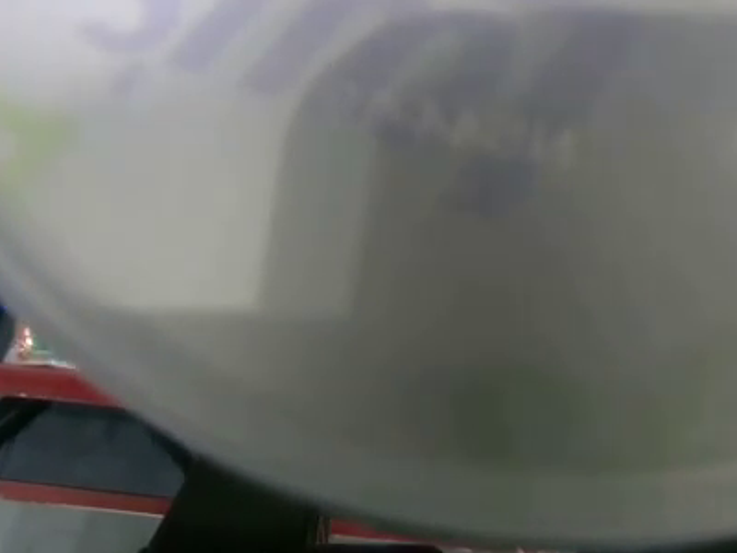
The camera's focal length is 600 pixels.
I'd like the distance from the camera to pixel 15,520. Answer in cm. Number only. 108.1
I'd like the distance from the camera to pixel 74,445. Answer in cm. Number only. 106.5
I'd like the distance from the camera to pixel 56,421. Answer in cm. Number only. 109.1
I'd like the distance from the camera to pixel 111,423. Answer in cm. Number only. 108.4
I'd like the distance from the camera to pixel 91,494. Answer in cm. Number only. 102.8
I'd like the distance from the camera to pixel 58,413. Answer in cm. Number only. 109.7
